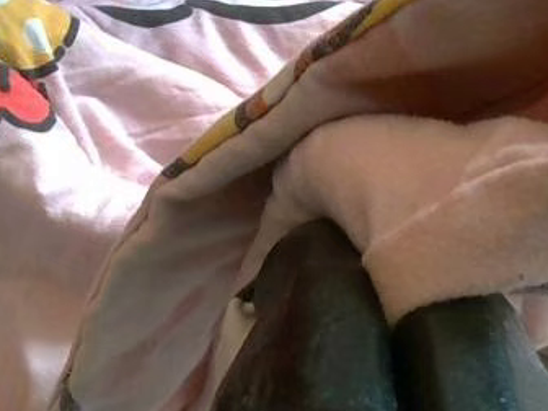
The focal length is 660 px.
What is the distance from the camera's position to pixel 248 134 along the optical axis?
9.2 cm

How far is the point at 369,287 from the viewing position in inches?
2.57

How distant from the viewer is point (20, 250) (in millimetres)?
267

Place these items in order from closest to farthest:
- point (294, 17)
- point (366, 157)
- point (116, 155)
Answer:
1. point (366, 157)
2. point (116, 155)
3. point (294, 17)

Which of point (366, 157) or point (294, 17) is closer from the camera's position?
point (366, 157)

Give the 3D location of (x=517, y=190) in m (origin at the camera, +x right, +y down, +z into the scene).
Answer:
(0.023, -0.002, 0.060)

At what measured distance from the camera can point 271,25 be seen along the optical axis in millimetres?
360

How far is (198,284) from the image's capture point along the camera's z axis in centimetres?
12.2

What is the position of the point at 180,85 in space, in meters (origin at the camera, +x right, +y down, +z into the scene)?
(-0.043, -0.056, 0.309)

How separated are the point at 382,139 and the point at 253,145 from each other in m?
0.02

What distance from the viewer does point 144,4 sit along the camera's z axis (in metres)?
0.36

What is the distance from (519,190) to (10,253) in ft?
0.80

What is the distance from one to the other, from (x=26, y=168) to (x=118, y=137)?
0.04 meters

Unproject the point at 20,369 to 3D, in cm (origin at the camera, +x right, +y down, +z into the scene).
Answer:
(-10.3, 6.7, 27.5)

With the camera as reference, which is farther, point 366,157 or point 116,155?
point 116,155

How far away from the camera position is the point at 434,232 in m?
0.06

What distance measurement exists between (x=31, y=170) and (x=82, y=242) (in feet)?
0.11

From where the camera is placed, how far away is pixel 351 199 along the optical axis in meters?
0.07

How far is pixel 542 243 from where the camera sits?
61 mm

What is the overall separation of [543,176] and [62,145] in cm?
22.8

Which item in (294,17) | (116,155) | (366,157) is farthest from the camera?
(294,17)

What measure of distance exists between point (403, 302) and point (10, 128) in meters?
0.23

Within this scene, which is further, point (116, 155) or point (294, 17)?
point (294, 17)
